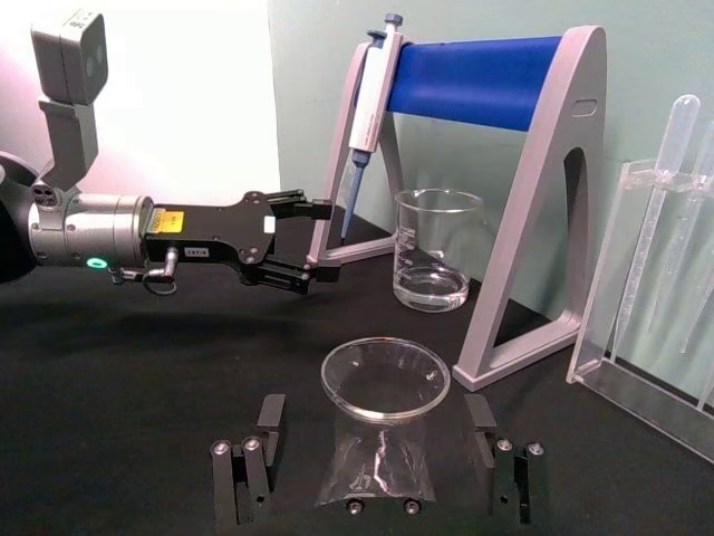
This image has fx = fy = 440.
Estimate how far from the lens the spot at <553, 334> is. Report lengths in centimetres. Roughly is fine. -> It's 42 centimetres away.
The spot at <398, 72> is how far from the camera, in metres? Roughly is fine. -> Its depth is about 0.45 metres.
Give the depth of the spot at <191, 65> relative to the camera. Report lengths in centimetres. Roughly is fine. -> It's 92 centimetres away.
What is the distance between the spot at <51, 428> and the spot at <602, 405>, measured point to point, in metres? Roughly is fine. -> Just about 0.42 metres.
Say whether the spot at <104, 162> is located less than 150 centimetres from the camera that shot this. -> Yes
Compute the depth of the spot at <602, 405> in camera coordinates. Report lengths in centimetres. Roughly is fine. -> The depth is 35 centimetres.
